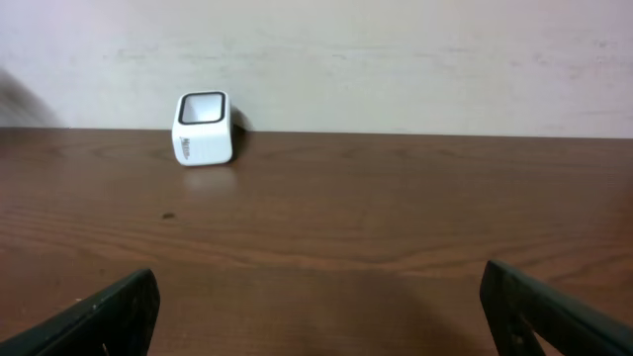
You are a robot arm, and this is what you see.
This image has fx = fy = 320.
Given 9.1 inches, is the pale wall at x=397, y=59 nearer the camera than that?
No.
Tell me how far into the scene pixel x=324, y=214 sits, measured from the camera. Give it in inches. A rough figure will do.
16
What's the camera depth reading for pixel x=505, y=337? Give it in inches. A rough figure will do.
3
